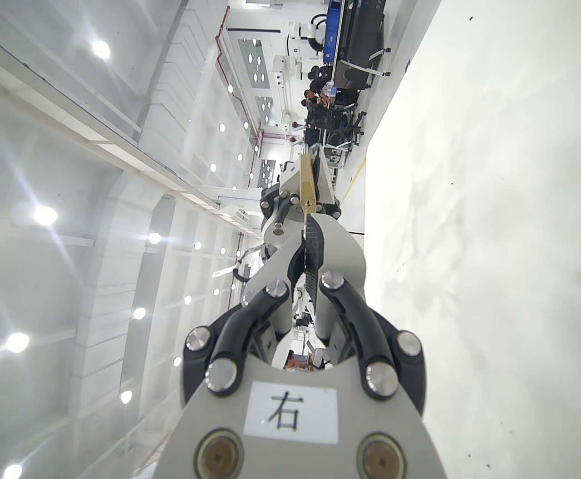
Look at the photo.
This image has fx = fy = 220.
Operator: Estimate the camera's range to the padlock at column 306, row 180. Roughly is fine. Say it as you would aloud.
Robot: Seventeen centimetres.
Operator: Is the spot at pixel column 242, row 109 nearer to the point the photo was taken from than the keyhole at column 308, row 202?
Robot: No.
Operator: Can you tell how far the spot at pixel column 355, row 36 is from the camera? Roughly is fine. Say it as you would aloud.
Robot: Two hundred forty-one centimetres.
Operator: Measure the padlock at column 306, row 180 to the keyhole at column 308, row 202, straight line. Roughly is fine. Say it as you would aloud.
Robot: Two centimetres.
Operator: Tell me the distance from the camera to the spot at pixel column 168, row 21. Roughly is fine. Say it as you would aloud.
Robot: Three hundred forty-four centimetres.
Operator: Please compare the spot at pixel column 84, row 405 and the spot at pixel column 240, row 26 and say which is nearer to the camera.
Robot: The spot at pixel column 84, row 405.
